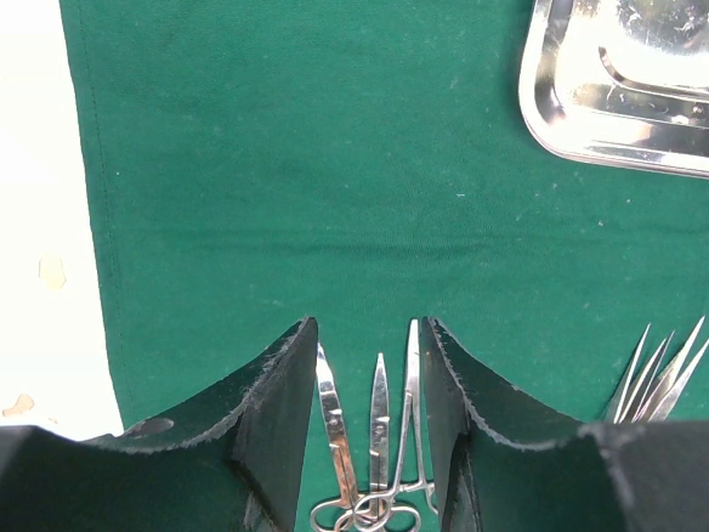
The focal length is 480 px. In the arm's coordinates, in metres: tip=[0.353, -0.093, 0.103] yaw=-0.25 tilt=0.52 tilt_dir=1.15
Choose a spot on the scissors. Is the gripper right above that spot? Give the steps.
Scissors: at (368, 513)
Where the gripper would land: (359, 235)
Gap right in the image ≈ 0.003 m
Gap up in the image ≈ -0.179 m
Image right, in the arm's axes = (cos(yaw), sin(yaw)) = (cos(-0.25), sin(-0.25)) = (0.969, -0.247)
Image up, in the arm's axes = (-sin(yaw), cos(yaw)) = (0.247, 0.969)
Move = gap right × image right + gap up × image up = 0.003 × (0.969, -0.247) + (-0.179) × (0.247, 0.969) = (-0.041, -0.174) m
Goal = tip + move = (0.353, -0.093) + (-0.041, -0.174) = (0.312, -0.267) m
Length of the move = √((-0.041)² + (-0.174)²) = 0.179 m
Lined up (within 0.02 m)? 0.179 ≥ 0.02, so no
